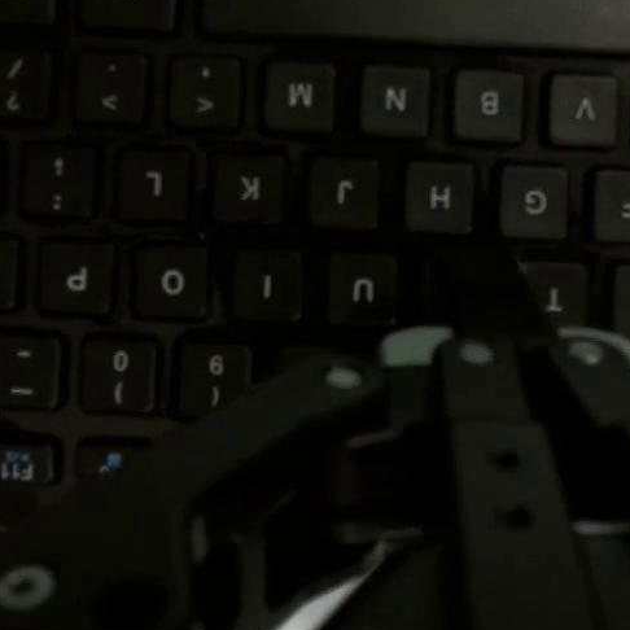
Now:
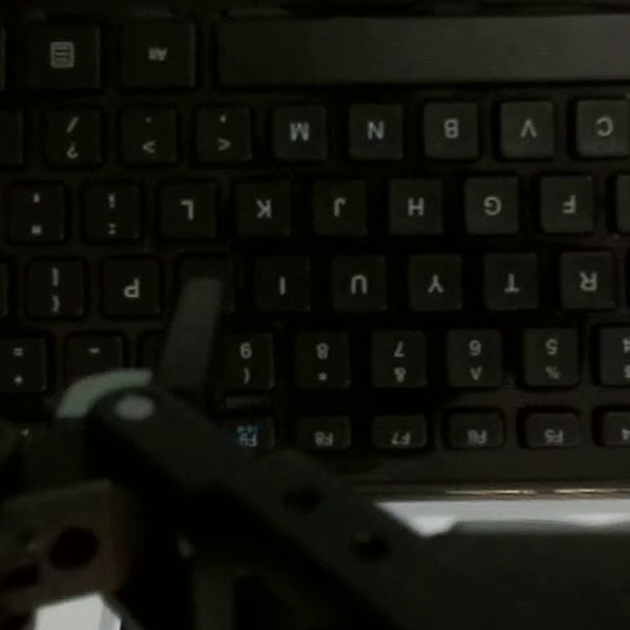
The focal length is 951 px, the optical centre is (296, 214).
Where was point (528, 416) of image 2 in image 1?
hidden
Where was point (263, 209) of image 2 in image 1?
[249, 189]
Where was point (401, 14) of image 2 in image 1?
out of view
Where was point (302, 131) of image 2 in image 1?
[304, 95]
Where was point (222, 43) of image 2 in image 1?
out of view
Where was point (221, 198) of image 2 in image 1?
[196, 173]
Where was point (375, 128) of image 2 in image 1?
[394, 97]
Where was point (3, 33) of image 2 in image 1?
out of view
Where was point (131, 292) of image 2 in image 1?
[76, 283]
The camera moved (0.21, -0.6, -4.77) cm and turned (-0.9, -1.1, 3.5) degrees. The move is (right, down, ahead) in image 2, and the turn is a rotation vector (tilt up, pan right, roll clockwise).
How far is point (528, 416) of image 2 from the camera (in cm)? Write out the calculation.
Same point in image 1: hidden, so can't triangulate
Depth ≈ 23.3 cm
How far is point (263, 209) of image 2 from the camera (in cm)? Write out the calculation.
Same point in image 1: (249, 189)
Lens distortion: small
Without the rotation = (249, 189) rotated by (0.9, 1.1, -3.5) degrees = (265, 176)
Parallax in y = 176 - 209 = -33 px
Pixels from centre = 176 - 214 = -38 px
Depth = (focal length · move down - pixels from centre · move ahead) / parallax = (951 · (-0.6) - (-38) · (-4.77)) / (-33) = (-570.6 - 181.26) / (-33) = -751.86 / (-33) = 22.8 cm
